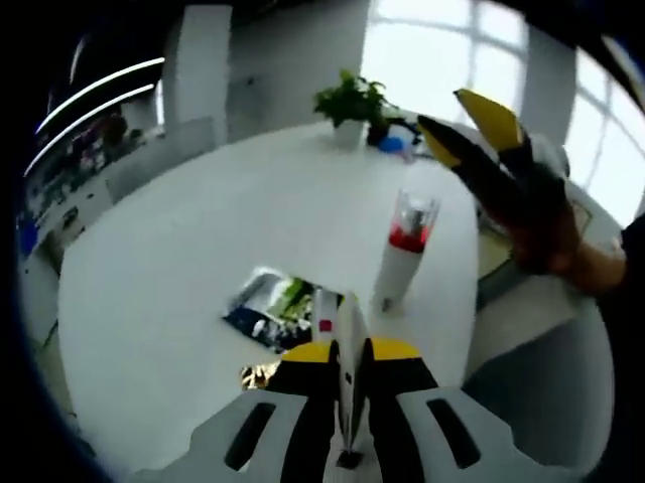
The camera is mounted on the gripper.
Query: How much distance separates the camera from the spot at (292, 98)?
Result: Approx. 6.9 ft
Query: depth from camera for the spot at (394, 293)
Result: Approx. 0.8 ft
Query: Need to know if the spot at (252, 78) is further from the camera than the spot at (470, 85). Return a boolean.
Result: True
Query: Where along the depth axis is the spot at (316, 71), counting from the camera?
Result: Approx. 6.0 ft
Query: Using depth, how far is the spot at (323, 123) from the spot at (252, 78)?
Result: Approx. 5.7 ft
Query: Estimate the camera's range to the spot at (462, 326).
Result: Approx. 0.8 ft
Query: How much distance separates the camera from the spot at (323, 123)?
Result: Approx. 4.7 ft
